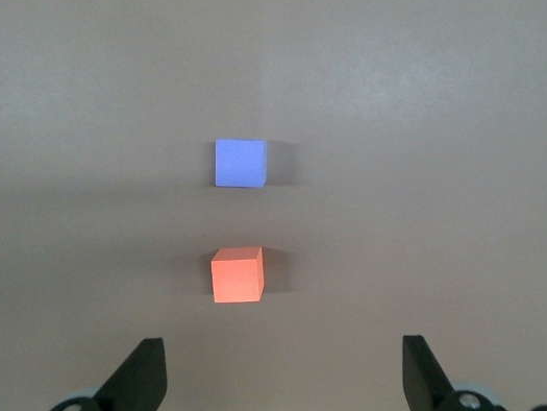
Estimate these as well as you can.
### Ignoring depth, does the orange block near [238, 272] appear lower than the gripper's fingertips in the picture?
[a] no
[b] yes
a

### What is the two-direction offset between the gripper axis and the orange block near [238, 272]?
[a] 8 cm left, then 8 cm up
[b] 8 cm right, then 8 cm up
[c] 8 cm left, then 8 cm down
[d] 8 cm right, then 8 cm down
c

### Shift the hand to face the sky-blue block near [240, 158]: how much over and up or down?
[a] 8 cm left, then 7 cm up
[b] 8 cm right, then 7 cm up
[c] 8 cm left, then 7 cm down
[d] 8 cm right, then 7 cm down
a

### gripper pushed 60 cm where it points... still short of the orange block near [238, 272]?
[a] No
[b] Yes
a

